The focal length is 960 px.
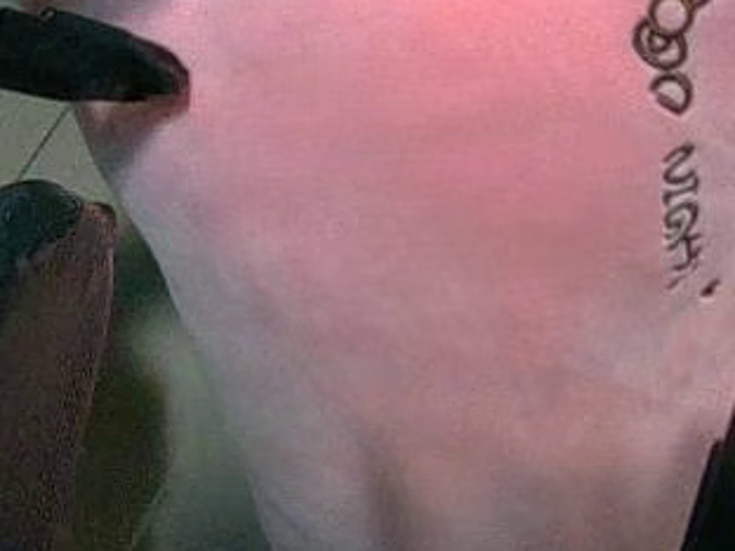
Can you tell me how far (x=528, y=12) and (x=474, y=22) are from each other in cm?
1.5

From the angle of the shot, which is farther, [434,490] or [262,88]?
[434,490]

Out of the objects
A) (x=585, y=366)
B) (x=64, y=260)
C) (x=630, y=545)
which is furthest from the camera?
(x=630, y=545)

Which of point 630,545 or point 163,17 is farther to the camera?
point 630,545

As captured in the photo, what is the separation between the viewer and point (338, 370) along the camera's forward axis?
13.02 inches

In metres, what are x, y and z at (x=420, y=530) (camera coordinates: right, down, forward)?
(0.020, 0.097, 0.382)

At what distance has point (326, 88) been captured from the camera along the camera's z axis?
0.273 meters

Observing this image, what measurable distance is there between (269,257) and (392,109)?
67 mm

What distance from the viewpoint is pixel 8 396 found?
0.243ft

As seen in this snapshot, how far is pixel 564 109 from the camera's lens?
27.0 centimetres

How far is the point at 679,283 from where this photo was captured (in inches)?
12.26

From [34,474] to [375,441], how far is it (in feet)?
0.901

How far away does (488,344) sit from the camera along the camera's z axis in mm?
314

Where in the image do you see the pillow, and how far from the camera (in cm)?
[500, 236], 29.0 cm

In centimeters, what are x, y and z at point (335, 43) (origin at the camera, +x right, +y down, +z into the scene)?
(-0.9, -6.6, 26.6)

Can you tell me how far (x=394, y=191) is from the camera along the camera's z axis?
28.5cm

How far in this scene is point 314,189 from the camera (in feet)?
0.953
